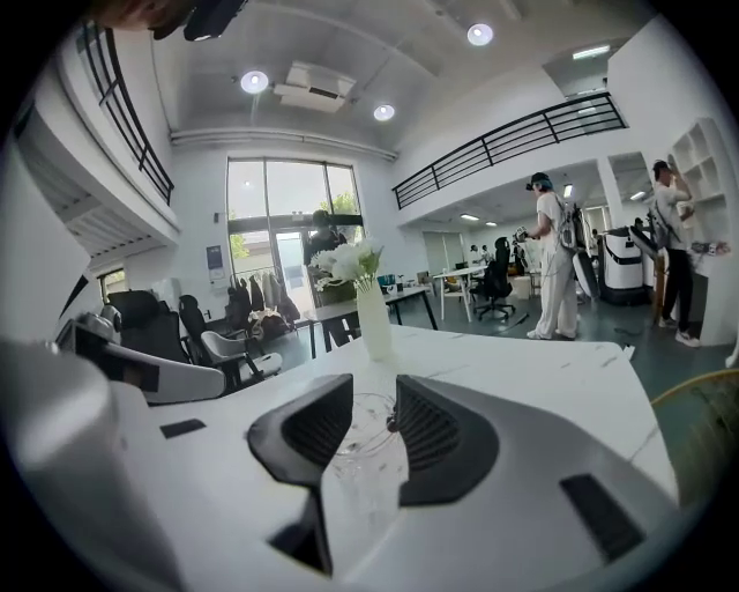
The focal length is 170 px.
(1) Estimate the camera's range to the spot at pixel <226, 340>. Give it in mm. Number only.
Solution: 1123
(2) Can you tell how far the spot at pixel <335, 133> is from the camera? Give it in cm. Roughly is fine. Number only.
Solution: 382
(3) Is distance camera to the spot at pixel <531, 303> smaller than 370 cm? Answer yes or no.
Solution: yes
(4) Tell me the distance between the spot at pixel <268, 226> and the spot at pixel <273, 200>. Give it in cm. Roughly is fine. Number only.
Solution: 66
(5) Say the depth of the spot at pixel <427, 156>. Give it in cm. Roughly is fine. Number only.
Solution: 389
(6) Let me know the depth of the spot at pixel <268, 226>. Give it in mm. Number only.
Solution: 3408
